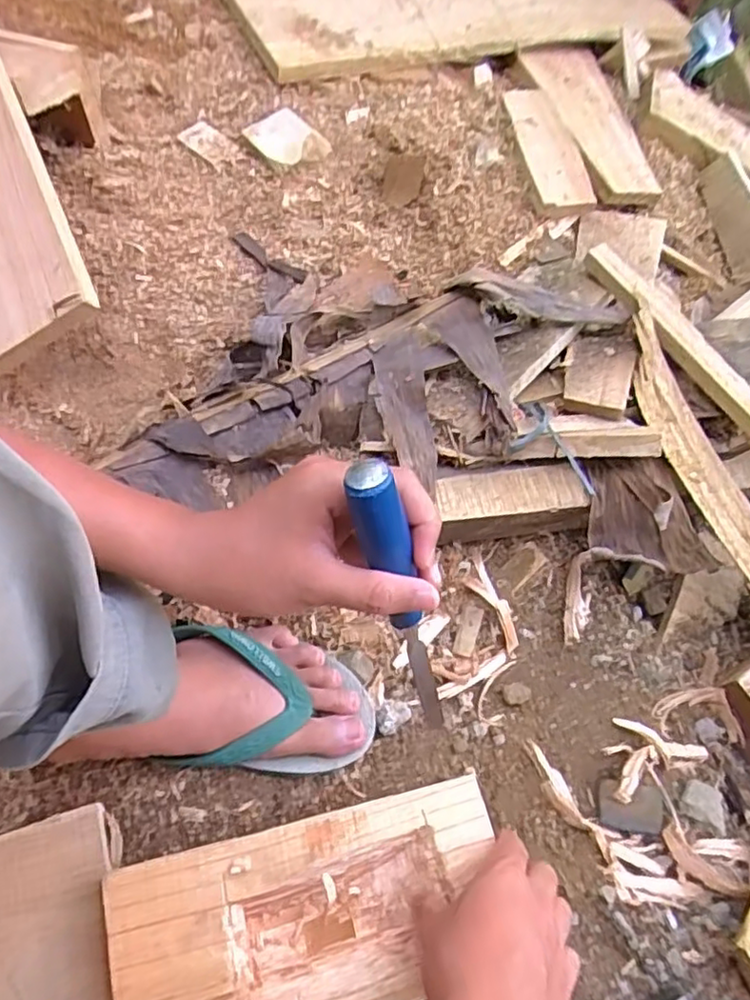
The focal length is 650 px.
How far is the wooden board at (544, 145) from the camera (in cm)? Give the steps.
Edge pixels: (526, 89), (572, 213)
True span ≈ 15.5 cm
Apparent span = √((572 − 526)² + (213 − 89)²) = 132 px
Distance = focal length × true span ÷ apparent span = 650 × 15.5 ÷ 132 = 76.3 cm
